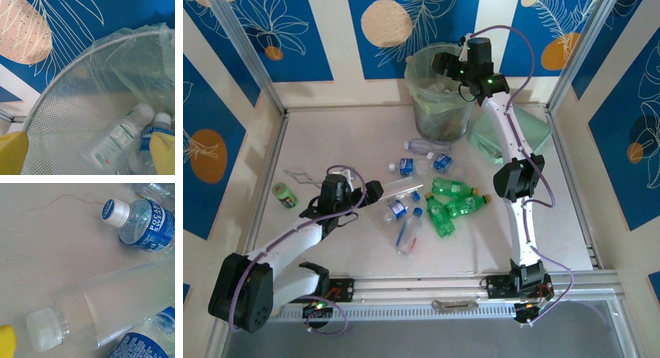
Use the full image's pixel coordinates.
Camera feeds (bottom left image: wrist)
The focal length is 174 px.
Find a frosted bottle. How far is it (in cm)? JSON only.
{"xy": [129, 295], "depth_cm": 15.8}
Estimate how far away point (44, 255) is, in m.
0.179
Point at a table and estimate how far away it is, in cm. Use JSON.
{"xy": [23, 229], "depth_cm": 17.3}
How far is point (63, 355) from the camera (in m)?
0.165
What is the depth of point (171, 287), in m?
0.196
